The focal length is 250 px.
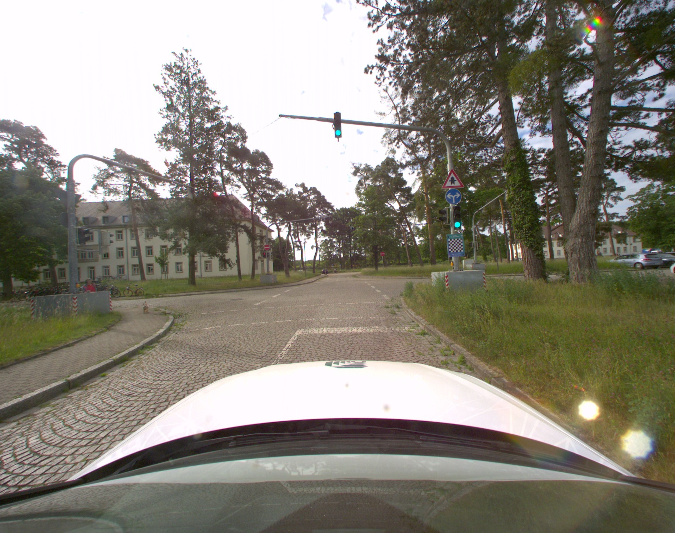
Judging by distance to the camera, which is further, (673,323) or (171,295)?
(171,295)

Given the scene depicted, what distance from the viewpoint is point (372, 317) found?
24.6ft

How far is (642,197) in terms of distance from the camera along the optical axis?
58.3m

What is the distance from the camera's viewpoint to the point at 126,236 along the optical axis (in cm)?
5043

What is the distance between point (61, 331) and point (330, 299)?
8752 mm

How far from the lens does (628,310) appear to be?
4765 mm

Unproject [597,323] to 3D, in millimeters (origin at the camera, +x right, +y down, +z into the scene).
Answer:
(4044, 915, 3997)

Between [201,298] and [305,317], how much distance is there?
11.5 meters

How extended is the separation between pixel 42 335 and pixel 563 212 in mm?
16108

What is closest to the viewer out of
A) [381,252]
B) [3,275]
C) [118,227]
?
[3,275]

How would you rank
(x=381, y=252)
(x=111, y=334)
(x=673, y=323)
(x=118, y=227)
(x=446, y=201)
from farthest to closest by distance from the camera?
(x=118, y=227)
(x=381, y=252)
(x=446, y=201)
(x=111, y=334)
(x=673, y=323)

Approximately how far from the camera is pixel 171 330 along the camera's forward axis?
25.5ft

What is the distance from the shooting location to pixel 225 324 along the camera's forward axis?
7612mm

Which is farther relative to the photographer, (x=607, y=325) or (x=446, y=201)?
(x=446, y=201)

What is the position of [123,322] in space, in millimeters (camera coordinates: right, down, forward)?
(-7719, 1985, 8903)

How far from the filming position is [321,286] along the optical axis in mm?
20438

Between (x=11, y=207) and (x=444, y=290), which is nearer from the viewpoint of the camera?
(x=444, y=290)

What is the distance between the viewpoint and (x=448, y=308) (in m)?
6.07

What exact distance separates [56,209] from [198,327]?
28.5m

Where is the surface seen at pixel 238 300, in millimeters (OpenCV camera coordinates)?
(-5683, 1930, 13878)

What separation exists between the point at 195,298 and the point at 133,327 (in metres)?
8.75

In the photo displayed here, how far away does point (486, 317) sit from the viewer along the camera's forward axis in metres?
5.15

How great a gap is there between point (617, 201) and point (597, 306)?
8936 cm
